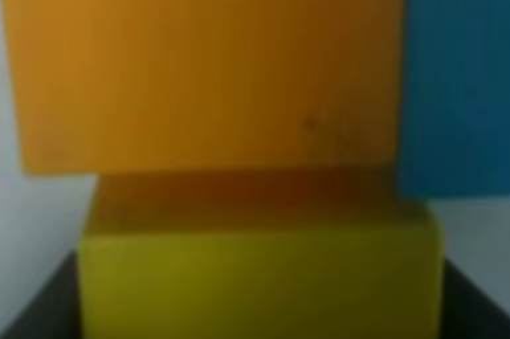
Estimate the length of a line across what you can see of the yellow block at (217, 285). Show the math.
Actual size ≈ 4.8 cm
Edge pixels: (78, 285), (443, 285)
Size in pixels = 443 - 78 = 365 px
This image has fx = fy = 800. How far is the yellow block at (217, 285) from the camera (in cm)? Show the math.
Depth = focal length · actual size / size in pixels = 800 · 4.8 / 365 = 10.5 cm
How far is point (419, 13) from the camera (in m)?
0.10
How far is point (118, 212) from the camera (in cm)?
10.7
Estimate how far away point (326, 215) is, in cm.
10.5
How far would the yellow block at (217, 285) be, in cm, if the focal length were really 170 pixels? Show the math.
Depth = focal length · actual size / size in pixels = 170 · 4.8 / 365 = 2.2 cm
